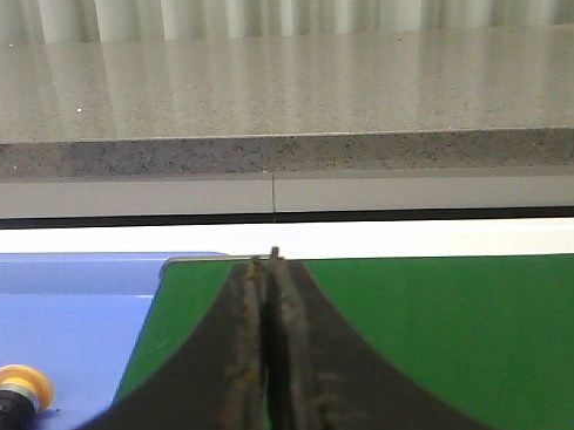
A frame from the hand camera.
The blue tray at 41,299 has a depth from the camera of 474 millimetres.
A string stretched from the blue tray at 41,299 to the green belt at 451,347 would measure 328 millimetres.
From where the picture was taken, the green belt at 451,347 is about 314 millimetres away.
The spot at pixel 279,163 and the spot at pixel 472,360 differ in depth, and the closer of them is the spot at pixel 472,360.
The distance from the camera to the spot at pixel 477,395 is 283 millimetres.
